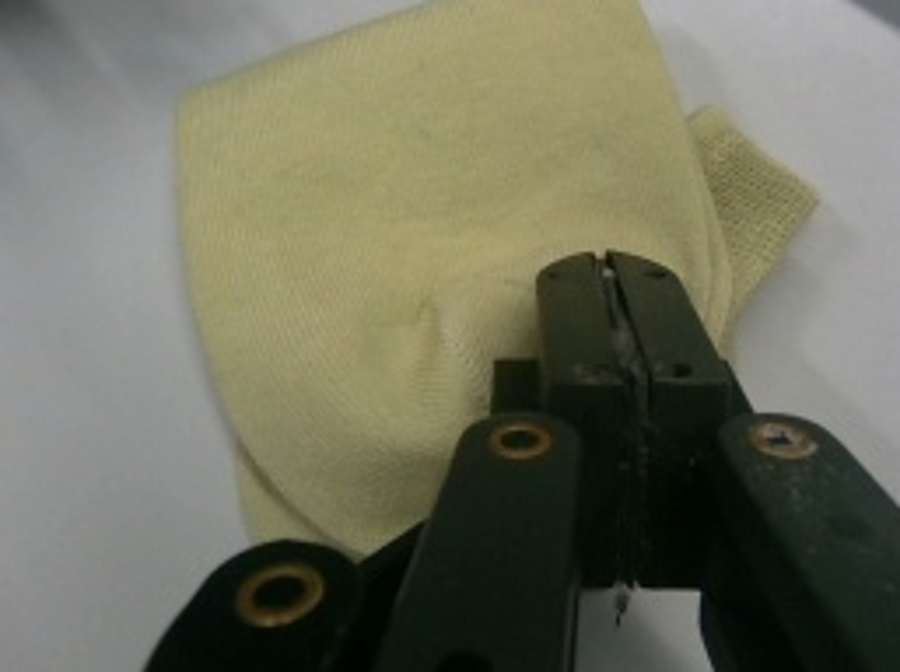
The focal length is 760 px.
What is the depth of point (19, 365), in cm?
13.2
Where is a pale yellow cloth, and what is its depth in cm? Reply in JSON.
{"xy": [457, 145], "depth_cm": 12.5}
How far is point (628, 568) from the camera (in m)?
0.074
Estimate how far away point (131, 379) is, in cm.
12.8
